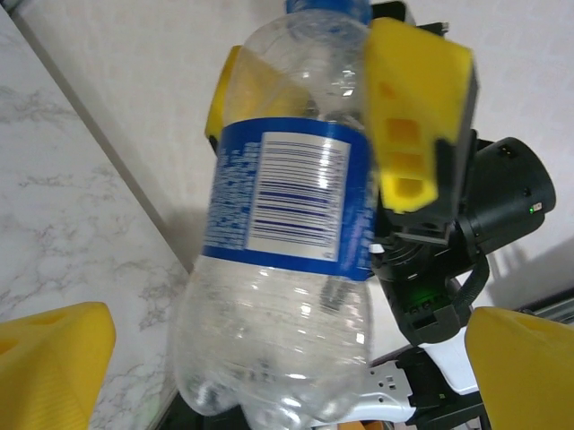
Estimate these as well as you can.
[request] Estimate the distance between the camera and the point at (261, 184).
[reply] 10.4 cm
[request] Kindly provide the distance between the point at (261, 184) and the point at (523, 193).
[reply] 18.7 cm
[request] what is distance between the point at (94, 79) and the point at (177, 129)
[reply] 19.5 cm
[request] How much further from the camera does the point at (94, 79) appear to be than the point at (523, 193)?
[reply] 48.0 cm
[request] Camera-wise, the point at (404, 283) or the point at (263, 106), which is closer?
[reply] The point at (263, 106)
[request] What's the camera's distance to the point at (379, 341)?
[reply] 63.2 cm
